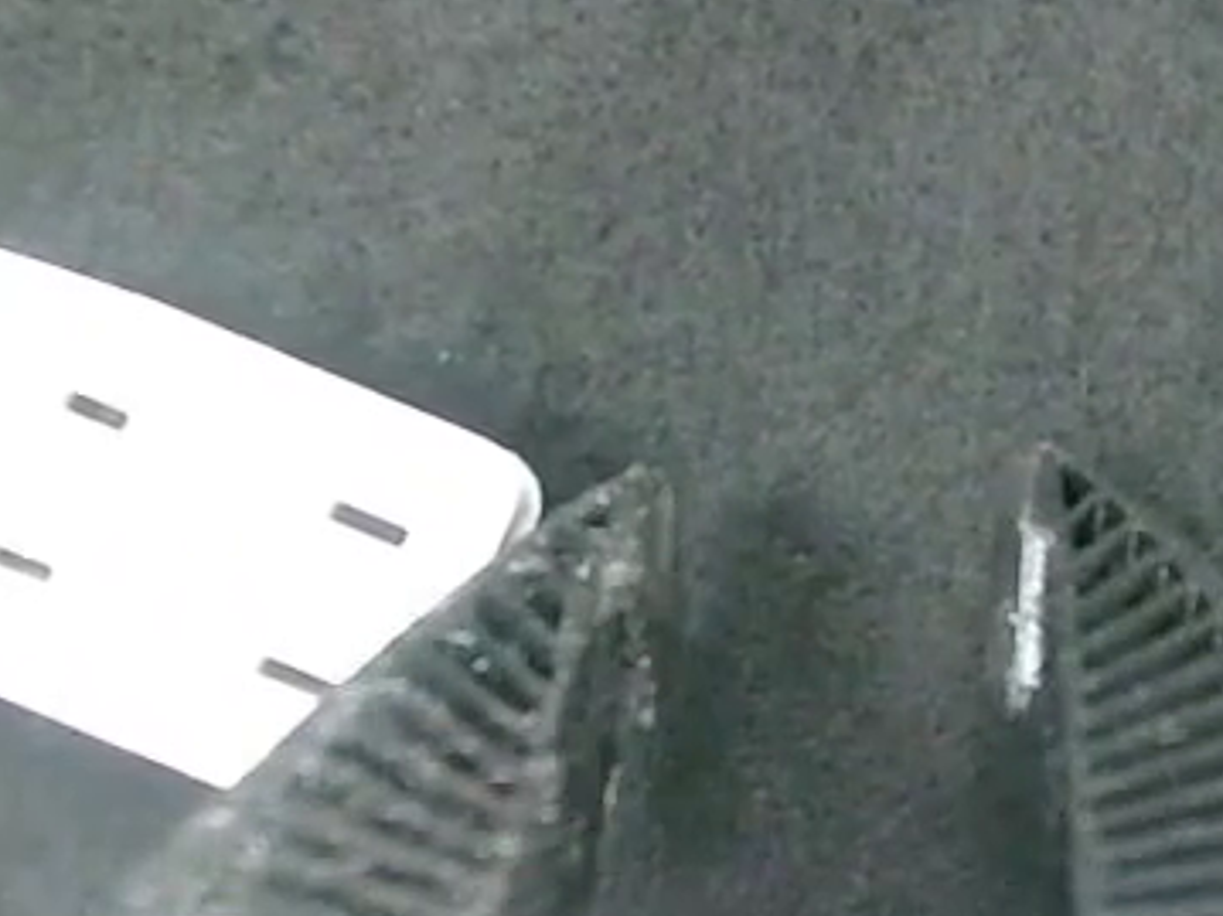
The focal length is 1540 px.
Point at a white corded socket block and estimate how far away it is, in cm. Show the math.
Location: (80, 495)
Edges: (40, 711), (203, 321)
Apparent size = sqrt((203 - 40)^2 + (711 - 321)^2) = 423 px
Actual size ≈ 3.1 cm
Depth = focal length * actual size / apparent size = 1540 * 3.1 / 423 = 11.3 cm
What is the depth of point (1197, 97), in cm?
15.0
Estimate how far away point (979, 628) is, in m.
0.140
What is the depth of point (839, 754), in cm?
13.7
